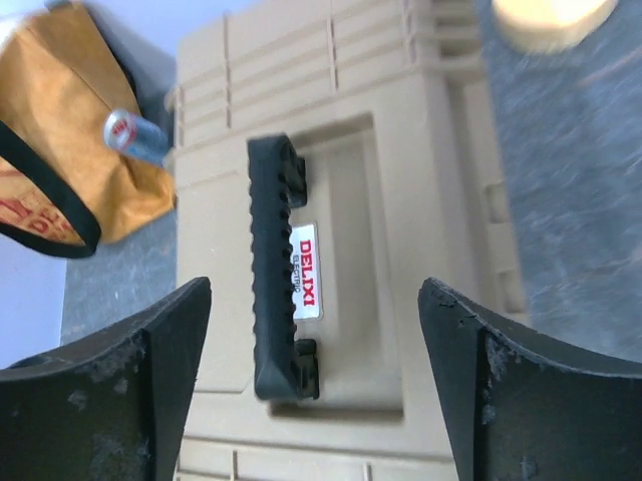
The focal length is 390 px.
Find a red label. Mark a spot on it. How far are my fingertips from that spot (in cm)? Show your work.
Where the fingertips would meet: at (313, 288), depth ~ 14.9 cm
Red label: at (306, 271), depth ~ 24.0 cm
Ahead = object depth - fingertip depth = 24.0 - 14.9 = 9.1 cm
Right of the fingertips ~ -0.6 cm
Down from the fingertips ~ 0.0 cm
Distance = sqrt(ahead**2 + right**2 + down**2) = sqrt(9.1**2 + (-0.6)**2 + 0.0**2) = 9.1 cm
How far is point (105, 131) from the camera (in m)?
0.48
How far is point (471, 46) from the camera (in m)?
0.21
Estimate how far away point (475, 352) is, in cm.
10.0
